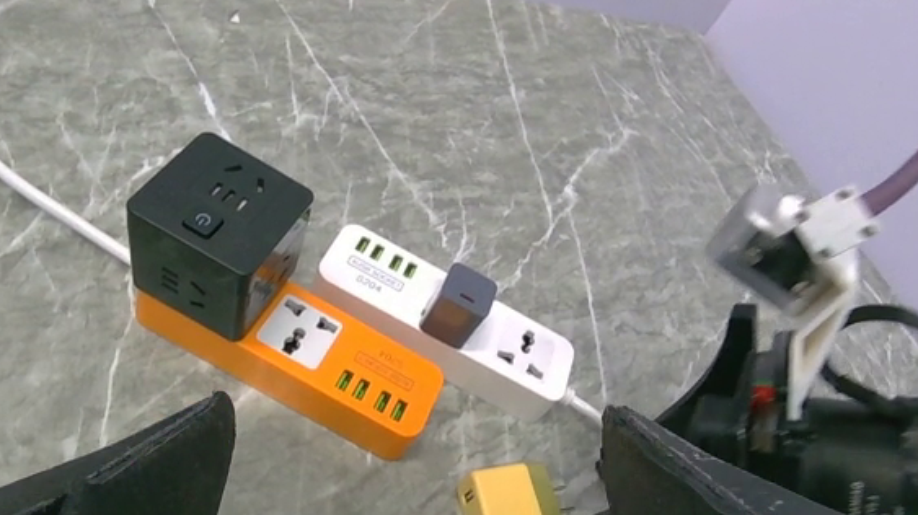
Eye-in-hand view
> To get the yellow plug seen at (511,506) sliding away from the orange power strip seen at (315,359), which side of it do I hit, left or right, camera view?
left
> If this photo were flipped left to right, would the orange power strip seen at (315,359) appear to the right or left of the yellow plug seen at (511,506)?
right
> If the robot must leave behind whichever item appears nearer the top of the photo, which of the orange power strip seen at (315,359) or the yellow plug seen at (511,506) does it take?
the yellow plug
